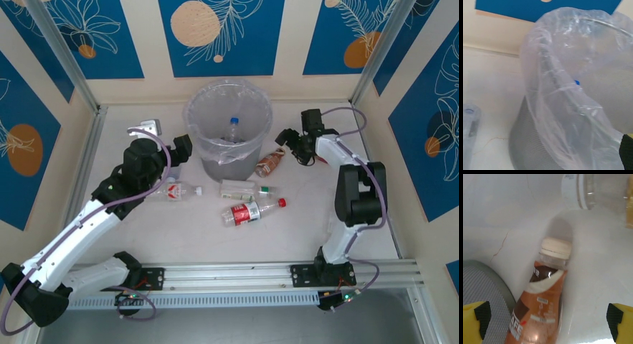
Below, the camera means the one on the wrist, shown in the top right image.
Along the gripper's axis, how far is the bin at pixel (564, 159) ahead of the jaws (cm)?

7.4 centimeters along the approach axis.

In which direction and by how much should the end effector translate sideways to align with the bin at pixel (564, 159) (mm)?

Probably 39 millimeters right.

